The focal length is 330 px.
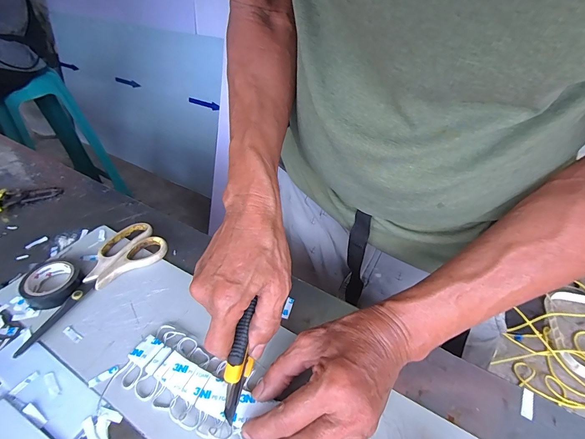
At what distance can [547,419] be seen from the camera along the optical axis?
270 mm

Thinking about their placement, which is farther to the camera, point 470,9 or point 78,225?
point 78,225

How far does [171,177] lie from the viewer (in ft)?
6.043

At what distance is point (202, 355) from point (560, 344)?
1257 mm

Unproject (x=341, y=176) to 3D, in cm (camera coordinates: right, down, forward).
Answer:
(4.7, -4.0, 30.9)

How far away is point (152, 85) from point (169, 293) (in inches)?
68.96

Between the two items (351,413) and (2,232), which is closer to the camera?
(351,413)

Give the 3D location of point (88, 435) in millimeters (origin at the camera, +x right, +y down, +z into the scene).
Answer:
(-165, 175, 263)

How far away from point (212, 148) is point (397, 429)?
179.4 cm

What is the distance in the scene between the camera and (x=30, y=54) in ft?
3.653

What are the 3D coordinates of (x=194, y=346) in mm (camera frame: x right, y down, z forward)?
(-94, 123, 315)

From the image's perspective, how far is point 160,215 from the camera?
0.474 meters

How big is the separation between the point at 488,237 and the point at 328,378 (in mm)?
179

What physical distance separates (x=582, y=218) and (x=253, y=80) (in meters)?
0.296

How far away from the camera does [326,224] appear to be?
1.499 feet

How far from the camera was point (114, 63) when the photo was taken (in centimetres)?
178.5

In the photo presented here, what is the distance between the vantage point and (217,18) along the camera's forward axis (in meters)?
1.325

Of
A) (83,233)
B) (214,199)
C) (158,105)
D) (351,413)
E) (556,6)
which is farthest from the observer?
(158,105)

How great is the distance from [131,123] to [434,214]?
75.59 inches

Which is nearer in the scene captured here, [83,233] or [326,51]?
[326,51]

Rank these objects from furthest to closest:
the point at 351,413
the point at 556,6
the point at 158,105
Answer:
1. the point at 158,105
2. the point at 351,413
3. the point at 556,6

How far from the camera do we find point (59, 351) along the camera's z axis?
31.3 cm

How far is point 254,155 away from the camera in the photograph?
0.289 m
